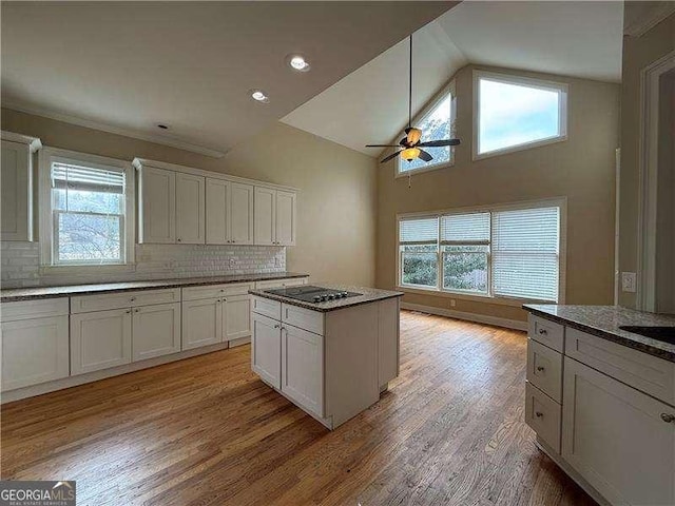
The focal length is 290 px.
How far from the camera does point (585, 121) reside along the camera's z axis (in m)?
4.07

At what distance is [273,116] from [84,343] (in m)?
2.87

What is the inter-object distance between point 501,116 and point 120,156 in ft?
18.9

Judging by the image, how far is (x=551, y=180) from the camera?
437cm

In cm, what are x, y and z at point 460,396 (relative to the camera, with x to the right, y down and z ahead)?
(109, 128, 253)

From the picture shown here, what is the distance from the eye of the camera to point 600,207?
156 inches

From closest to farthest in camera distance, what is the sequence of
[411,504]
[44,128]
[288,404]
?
[411,504]
[288,404]
[44,128]

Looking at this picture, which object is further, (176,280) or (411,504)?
(176,280)

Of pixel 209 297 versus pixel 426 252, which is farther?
pixel 426 252

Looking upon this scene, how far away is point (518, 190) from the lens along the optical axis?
468 centimetres

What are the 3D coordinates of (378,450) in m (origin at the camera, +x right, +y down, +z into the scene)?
(0.26, 1.29, 1.86)

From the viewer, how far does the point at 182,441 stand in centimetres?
194

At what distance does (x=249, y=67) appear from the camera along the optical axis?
223 cm

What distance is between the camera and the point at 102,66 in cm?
225

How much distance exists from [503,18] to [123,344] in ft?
19.0

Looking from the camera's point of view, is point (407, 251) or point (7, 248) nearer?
point (7, 248)

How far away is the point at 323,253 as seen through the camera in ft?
19.1

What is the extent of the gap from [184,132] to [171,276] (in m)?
1.85

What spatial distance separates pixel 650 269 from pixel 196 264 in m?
4.57

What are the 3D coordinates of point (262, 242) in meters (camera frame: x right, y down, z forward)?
(-1.15, -0.15, 4.37)

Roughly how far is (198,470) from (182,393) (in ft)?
3.52

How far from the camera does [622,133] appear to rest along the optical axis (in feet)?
6.67

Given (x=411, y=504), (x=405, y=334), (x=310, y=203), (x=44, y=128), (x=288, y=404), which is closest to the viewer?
(x=411, y=504)
